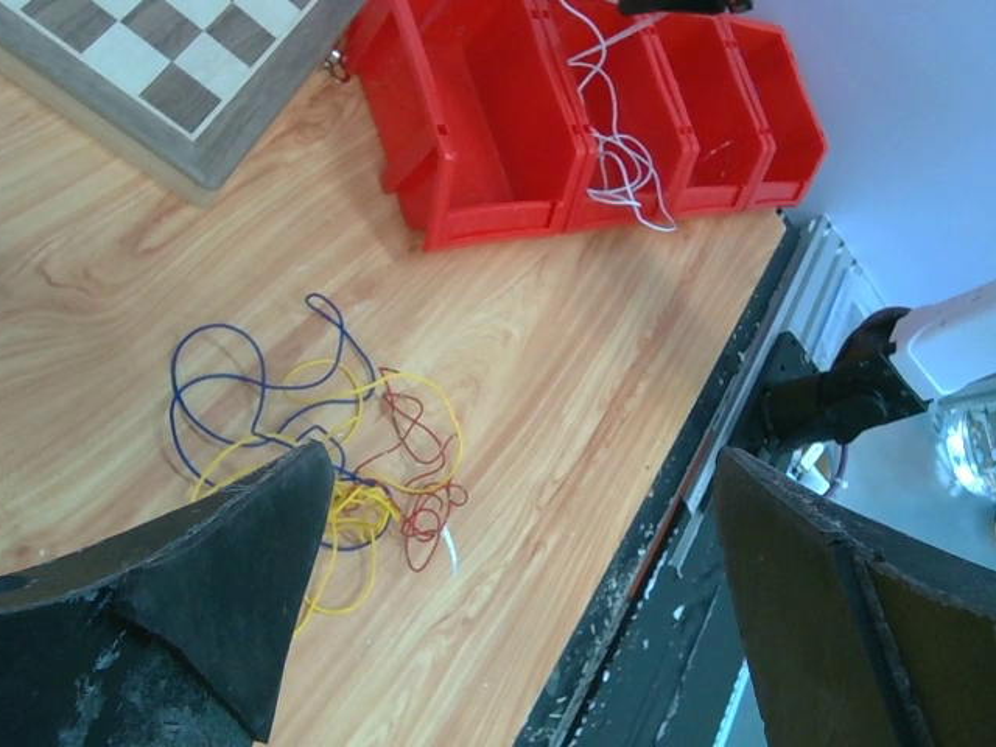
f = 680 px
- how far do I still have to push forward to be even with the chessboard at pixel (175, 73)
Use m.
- Around 0.278 metres.
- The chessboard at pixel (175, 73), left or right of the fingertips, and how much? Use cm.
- Left: 19.0 centimetres.
